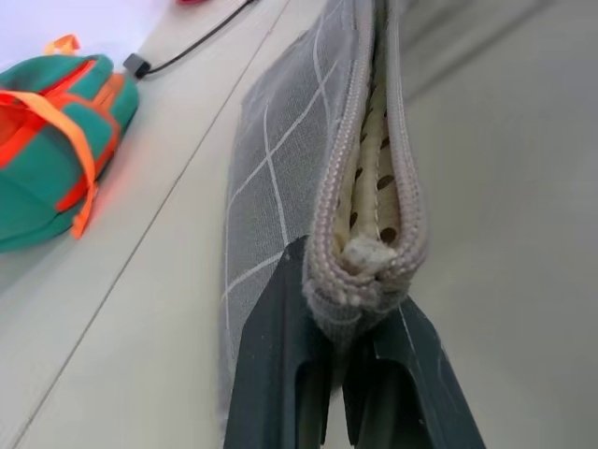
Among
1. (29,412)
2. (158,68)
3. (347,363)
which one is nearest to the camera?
(347,363)

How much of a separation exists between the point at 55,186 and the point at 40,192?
1.2cm

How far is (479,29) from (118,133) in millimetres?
335

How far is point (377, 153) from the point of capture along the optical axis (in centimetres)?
7.9

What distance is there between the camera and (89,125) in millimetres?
333

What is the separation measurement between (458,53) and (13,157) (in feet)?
1.120

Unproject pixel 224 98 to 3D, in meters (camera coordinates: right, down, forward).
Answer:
(-0.069, -0.120, 0.343)

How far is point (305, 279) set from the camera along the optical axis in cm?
6.3

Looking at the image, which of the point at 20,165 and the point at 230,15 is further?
the point at 230,15

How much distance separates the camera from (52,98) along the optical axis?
340 millimetres

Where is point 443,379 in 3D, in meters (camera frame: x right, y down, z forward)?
(0.023, 0.024, 0.057)

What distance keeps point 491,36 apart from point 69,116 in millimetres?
336

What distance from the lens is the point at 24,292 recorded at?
34.4 centimetres

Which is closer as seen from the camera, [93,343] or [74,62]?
[93,343]

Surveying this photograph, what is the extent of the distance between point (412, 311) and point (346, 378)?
0.059 feet

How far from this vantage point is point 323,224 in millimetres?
64

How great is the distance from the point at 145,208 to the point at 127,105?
6.13 inches

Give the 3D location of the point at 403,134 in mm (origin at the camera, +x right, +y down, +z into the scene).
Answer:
(22, -19, 76)

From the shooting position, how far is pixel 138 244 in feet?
0.928

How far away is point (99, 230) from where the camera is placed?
0.325 metres

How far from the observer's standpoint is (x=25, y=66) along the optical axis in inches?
14.96

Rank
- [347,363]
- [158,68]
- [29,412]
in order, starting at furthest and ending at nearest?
[158,68] > [29,412] > [347,363]
